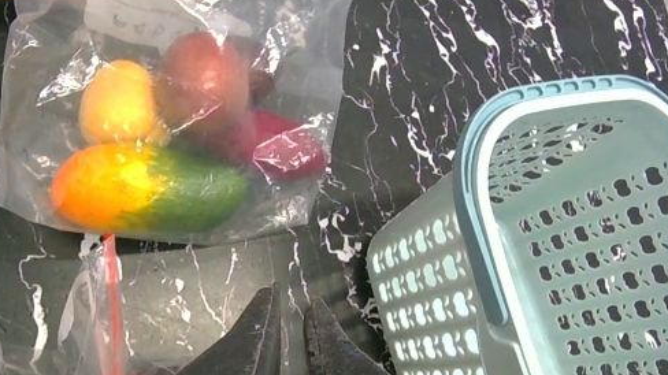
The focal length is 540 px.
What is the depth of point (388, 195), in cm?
45.7
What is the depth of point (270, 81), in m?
0.346
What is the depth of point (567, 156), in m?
0.393
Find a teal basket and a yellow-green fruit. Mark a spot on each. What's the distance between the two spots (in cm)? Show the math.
Teal basket: at (578, 275), depth ≈ 43.3 cm
Yellow-green fruit: at (119, 111), depth ≈ 31.4 cm
Offset across the image ≈ 34.8 cm
Depth offset = 43.3 − 31.4 = 11.9 cm
Straight-line distance = √(offset across the image² + depth offset²) = √(34.8² + 11.9²) = 36.8 cm
